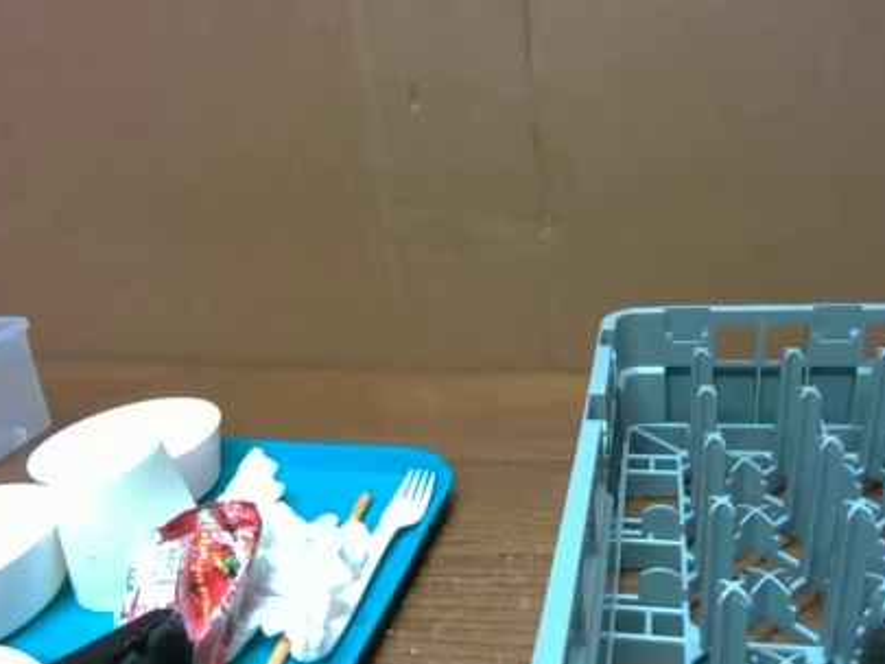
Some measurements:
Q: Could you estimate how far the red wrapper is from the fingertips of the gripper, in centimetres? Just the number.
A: 30.9
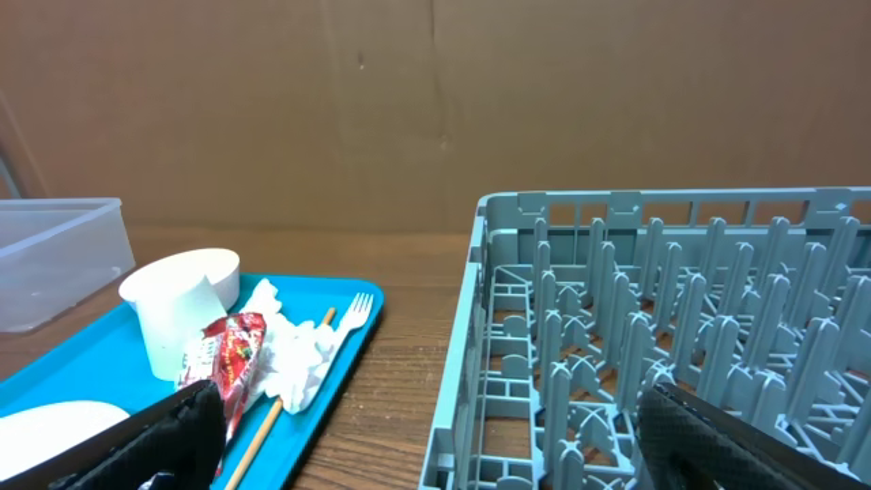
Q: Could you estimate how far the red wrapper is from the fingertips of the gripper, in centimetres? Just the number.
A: 31.0
